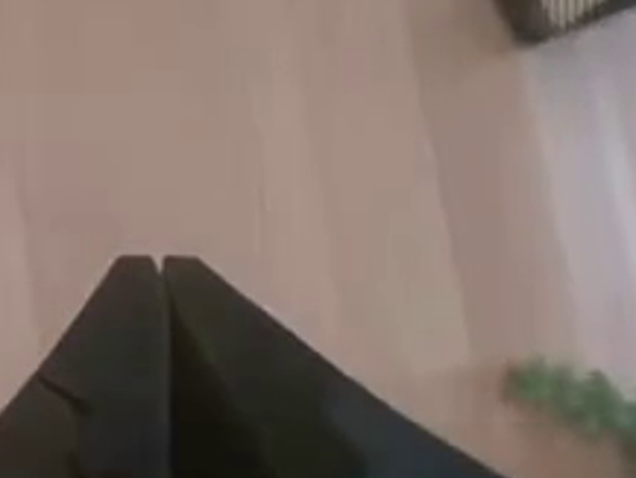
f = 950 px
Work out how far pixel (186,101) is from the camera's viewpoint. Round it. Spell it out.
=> Twenty-six centimetres
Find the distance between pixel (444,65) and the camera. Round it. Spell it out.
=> Thirty-two centimetres
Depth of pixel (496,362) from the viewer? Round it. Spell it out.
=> Thirty-two centimetres
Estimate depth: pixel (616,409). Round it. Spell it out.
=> Thirty-three centimetres
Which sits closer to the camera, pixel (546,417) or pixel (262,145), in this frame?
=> Pixel (262,145)
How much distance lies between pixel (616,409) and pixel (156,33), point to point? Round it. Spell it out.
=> Nineteen centimetres
